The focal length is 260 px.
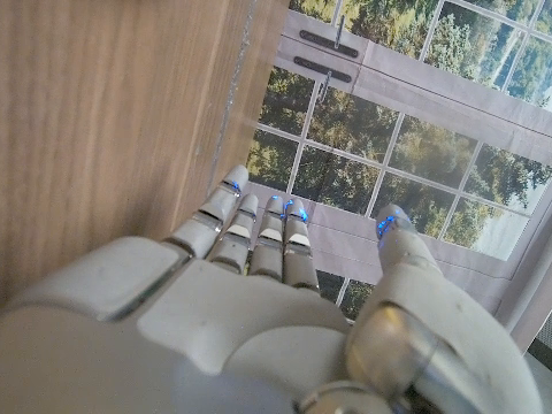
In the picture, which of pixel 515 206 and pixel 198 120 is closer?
pixel 198 120

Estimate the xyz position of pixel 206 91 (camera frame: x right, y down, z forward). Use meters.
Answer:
(-0.060, -0.095, 0.242)

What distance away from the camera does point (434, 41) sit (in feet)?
1.704

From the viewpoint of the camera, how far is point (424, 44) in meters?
0.522

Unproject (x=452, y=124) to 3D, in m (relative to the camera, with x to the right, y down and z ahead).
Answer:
(0.404, -0.173, 0.550)

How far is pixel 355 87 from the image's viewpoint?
1.806 ft

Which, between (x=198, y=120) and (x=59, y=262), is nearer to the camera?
(x=59, y=262)

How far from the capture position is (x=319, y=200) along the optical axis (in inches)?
23.89

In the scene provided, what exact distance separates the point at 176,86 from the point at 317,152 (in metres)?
0.432

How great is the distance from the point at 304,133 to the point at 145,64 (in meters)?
0.458

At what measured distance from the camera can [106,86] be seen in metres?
0.127

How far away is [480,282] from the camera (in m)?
0.627

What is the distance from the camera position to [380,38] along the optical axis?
1.730 feet

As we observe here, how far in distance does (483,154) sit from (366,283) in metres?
0.400

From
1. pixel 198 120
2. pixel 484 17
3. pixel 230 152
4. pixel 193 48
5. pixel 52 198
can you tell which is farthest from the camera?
pixel 484 17

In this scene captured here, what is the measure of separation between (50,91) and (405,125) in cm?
60.6

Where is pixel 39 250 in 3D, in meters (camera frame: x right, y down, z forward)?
(-0.097, 0.017, 0.118)

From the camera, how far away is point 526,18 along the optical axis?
19.41 inches

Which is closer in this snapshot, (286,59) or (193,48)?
(193,48)

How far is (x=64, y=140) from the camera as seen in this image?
11.4 centimetres

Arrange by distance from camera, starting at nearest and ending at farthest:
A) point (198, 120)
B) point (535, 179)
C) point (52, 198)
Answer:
point (52, 198) < point (198, 120) < point (535, 179)

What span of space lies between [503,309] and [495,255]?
0.521 ft

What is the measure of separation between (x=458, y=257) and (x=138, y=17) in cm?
75.3
